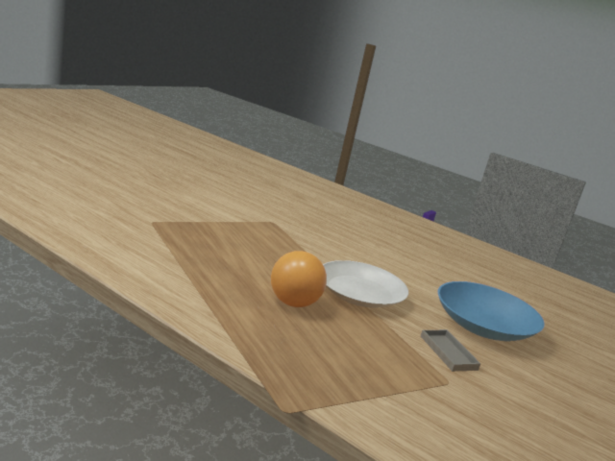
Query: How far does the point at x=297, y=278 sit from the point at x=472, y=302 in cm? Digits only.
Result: 30.0
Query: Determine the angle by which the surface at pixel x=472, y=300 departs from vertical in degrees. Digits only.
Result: 53
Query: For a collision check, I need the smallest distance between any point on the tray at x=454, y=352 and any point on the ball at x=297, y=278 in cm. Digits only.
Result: 13.6
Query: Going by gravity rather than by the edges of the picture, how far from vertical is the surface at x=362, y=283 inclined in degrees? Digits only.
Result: 90
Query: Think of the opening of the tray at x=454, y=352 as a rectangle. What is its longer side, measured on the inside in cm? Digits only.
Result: 7.3
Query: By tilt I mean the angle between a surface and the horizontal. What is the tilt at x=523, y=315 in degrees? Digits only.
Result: 47
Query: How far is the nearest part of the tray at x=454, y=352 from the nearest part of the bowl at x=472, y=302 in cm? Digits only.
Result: 2.0
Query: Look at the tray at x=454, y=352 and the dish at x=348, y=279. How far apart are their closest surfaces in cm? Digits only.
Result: 5.4
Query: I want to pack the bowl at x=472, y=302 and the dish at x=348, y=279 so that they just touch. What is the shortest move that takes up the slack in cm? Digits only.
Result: 4.0
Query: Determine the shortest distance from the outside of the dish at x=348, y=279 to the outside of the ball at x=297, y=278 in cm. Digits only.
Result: 1.8
